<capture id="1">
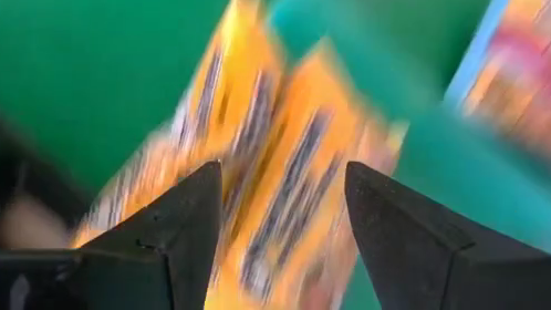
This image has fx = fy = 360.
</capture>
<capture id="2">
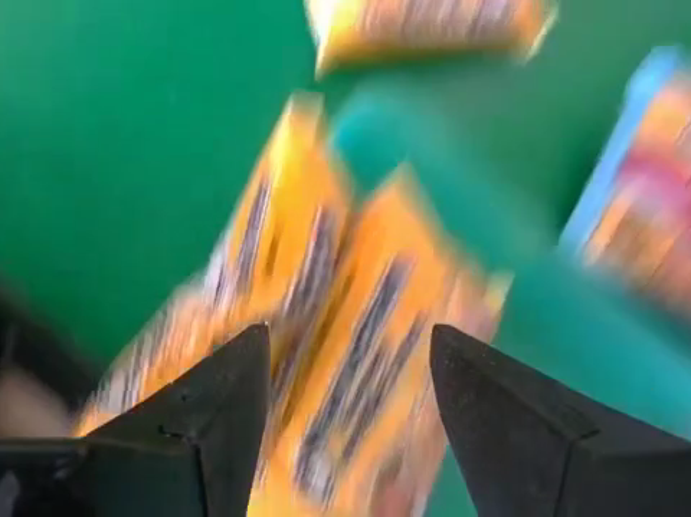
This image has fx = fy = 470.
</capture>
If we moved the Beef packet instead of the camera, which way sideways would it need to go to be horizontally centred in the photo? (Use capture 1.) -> Left.
